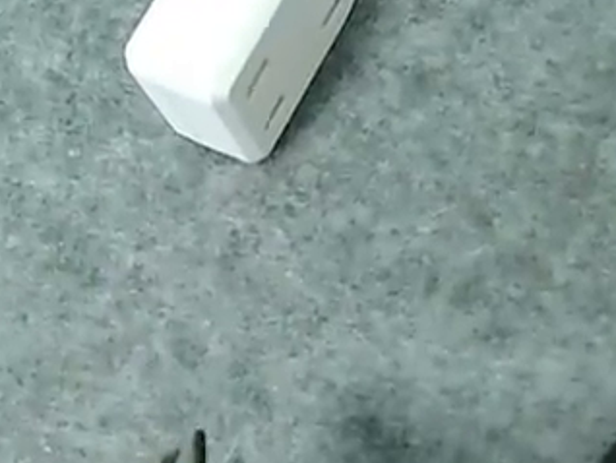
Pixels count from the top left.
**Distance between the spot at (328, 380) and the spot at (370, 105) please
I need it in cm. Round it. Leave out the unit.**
5

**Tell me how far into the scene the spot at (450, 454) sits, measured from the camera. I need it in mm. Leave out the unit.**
145

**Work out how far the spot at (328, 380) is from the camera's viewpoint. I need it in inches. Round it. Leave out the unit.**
6

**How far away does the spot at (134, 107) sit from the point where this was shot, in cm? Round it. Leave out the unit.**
18

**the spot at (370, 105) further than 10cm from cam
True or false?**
True

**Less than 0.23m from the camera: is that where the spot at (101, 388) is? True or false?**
True

